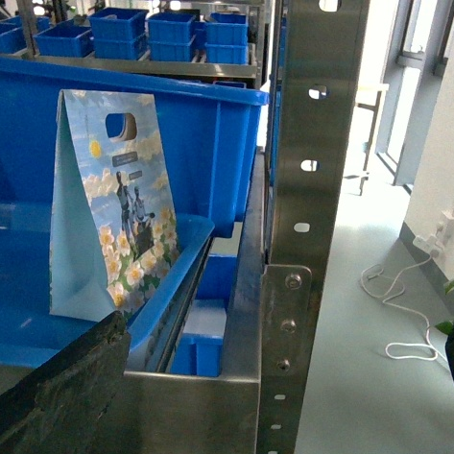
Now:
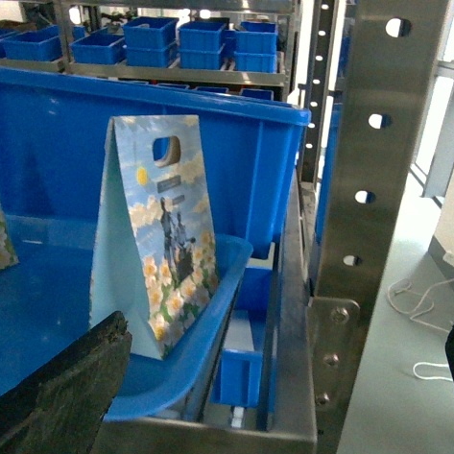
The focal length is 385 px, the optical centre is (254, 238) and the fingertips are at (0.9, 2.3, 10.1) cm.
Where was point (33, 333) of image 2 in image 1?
out of view
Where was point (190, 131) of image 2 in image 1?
[146, 109]
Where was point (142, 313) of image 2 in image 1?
[101, 281]
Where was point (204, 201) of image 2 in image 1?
[163, 178]
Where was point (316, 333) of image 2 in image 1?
[272, 299]
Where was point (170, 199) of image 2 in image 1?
[126, 173]
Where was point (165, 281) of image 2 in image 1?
[124, 252]
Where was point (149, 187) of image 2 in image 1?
[103, 160]
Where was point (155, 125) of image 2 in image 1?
[107, 100]
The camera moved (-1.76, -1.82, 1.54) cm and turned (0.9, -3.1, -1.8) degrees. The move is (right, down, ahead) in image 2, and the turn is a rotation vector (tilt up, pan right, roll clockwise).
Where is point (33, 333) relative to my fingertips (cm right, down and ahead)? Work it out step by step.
Match in image 1: out of view, so can't triangulate
Depth ≈ 28.3 cm
Right of the camera ≈ -16.4 cm
Down from the camera ≈ 7.1 cm
From the fingertips = (right, down, depth) − fingertips = (-16.4, 7.1, 28.3) − (0.9, 2.3, 10.1) = (-17.3, 4.8, 18.2) cm
Would the fingertips close on that exact spot? no
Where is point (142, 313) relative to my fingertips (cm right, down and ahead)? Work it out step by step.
Match in image 1: (101, 281)
Lens distortion: small
Without the rotation = (101, 281) rotated by (-0.9, 3.1, 1.8) degrees = (123, 282)
Parallax in y = 282 − 313 = -31 px
Pixels from centre = 282 − 238 = 44 px
Depth = (focal length × move down − pixels from centre × move ahead) / parallax = (385 × (-1.82) − 44 × 1.54) / (-31) = (-700.7 − 67.76) / (-31) = -768.46 / (-31) = 24.8 cm
Right of the camera = (x − centre x) × depth / focal length = (142 − 254) × 24.8 / 385 = -7.2 cm
Down from the camera = (y − centre y) × depth / focal length = (313 − 238) × 24.8 / 385 = 4.8 cm
From the fingertips = (right, down, depth) − fingertips = (-7.2, 4.8, 24.8) − (0.9, 2.3, 10.1) = (-8.1, 2.5, 14.7) cm
Would the fingertips close on that exact spot? no
